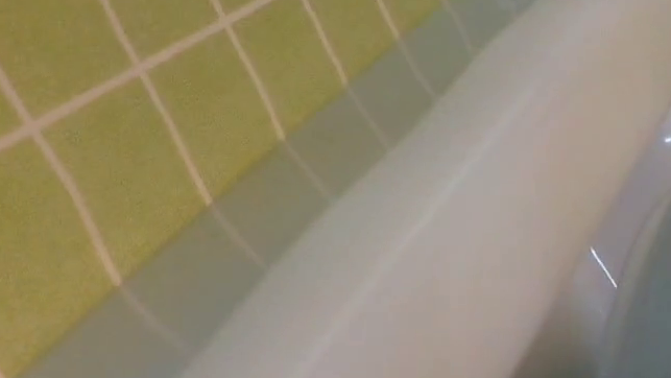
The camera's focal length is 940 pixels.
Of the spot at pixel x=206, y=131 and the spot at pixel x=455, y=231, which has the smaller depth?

spot at pixel x=455, y=231

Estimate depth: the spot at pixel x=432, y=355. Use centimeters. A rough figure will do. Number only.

10

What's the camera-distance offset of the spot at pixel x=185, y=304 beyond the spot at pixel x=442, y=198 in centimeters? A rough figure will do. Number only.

11

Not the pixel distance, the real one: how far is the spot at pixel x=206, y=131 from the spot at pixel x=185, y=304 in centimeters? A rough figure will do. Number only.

6

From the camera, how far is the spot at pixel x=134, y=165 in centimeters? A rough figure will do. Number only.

24

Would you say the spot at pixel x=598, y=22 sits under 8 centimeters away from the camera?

No

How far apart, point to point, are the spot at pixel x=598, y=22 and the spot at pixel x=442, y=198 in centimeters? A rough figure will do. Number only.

5

